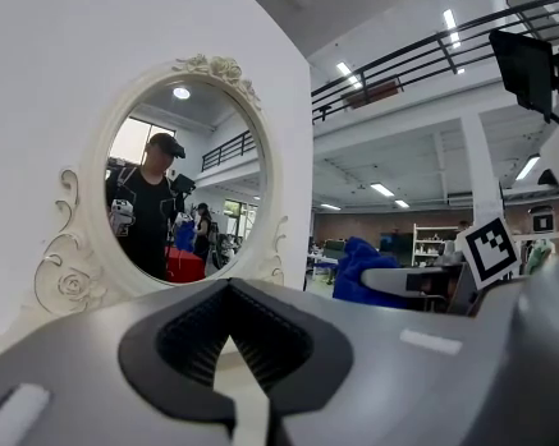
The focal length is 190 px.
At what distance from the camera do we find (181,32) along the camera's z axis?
35.9 centimetres

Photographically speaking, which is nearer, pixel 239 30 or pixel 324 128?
pixel 239 30

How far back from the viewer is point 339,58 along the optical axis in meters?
3.47

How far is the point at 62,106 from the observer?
19.4 cm

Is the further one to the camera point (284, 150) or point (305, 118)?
point (305, 118)

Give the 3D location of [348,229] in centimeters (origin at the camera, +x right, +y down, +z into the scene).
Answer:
(190.5, 20.4, 548.4)

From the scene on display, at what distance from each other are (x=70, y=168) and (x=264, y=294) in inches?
16.11

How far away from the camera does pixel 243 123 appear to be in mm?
565

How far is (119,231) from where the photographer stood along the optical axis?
0.31 meters

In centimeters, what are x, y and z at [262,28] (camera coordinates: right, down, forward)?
(-1.8, -87.0, 61.6)

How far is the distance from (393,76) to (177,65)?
3329 mm

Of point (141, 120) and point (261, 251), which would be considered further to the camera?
point (261, 251)

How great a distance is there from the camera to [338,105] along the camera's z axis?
298.0cm

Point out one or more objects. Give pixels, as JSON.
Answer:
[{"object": "railed mezzanine", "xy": [488, 21]}]

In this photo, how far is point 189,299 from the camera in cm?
8.2

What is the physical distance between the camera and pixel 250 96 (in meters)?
0.51

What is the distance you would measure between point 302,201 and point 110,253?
65.2 centimetres

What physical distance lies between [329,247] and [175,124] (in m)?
5.24
